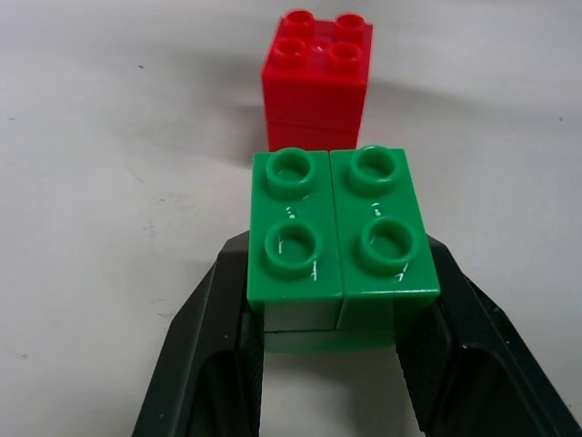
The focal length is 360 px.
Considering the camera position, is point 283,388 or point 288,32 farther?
point 288,32

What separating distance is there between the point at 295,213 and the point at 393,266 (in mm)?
22

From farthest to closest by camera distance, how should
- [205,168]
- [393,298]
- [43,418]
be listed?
[205,168] > [43,418] > [393,298]

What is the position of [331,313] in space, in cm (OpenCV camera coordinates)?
(0.8, 1.8, 6.7)

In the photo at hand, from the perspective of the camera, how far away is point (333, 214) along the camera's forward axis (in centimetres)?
7.1

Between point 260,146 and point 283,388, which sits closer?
point 283,388

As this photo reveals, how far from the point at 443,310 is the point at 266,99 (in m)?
0.069

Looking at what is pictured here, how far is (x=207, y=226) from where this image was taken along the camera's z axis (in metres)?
0.112

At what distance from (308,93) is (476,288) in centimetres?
6.1

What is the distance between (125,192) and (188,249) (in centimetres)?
3.3

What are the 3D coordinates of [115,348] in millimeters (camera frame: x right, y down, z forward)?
(-46, 33, 92)

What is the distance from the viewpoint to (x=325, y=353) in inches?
3.22

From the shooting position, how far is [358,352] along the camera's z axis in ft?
0.268

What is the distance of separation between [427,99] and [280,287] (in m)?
0.114

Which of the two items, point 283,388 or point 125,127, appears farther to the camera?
point 125,127

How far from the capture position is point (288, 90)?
0.094m

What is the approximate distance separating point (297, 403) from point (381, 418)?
0.018 meters

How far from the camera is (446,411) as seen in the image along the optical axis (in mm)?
67

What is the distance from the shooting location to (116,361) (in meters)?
0.090

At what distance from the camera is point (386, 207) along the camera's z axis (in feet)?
0.238

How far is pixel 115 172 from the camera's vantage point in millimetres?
124

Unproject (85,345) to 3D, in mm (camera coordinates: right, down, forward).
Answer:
(-54, 33, 92)

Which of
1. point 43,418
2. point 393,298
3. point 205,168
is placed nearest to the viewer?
point 393,298
